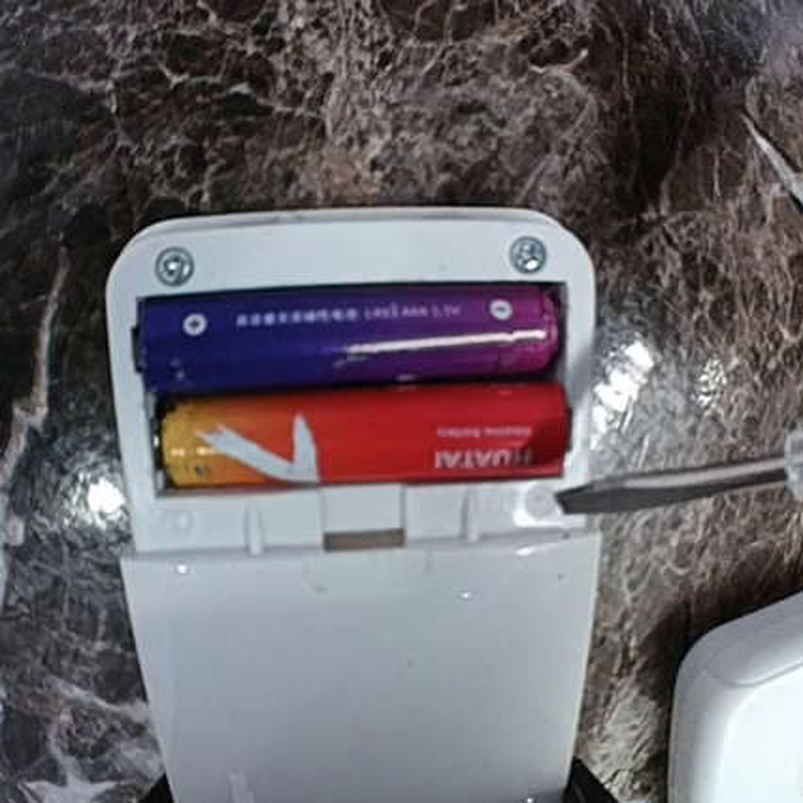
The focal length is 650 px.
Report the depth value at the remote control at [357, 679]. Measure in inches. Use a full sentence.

Seen from the camera, the remote control at [357, 679] lies at a depth of 3in.

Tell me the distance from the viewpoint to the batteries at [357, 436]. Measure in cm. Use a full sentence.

In camera coordinates, the batteries at [357, 436] has a depth of 7cm.

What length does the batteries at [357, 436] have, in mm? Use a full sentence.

Measured end to end, the batteries at [357, 436] is approximately 43mm.

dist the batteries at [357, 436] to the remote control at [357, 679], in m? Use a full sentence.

A straight line from the batteries at [357, 436] to the remote control at [357, 679] would be 0.03m long.

